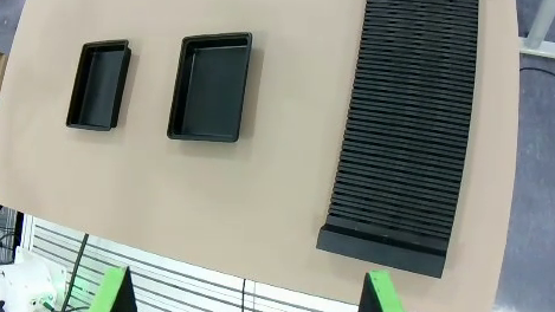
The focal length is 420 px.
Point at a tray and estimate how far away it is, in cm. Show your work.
Position in the image: (213, 64)
Edge pixels: (202, 139), (217, 35)
Size in pixels = sqrt((217 - 202)**2 + (139 - 35)**2) = 105 px
Real size ~ 18.7 cm
Depth = focal length * real size / size in pixels = 420 * 18.7 / 105 = 74.8 cm
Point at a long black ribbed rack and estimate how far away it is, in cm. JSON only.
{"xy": [392, 209], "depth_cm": 55.9}
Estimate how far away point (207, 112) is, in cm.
73.6
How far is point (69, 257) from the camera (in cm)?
102.0
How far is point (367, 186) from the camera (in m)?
0.58
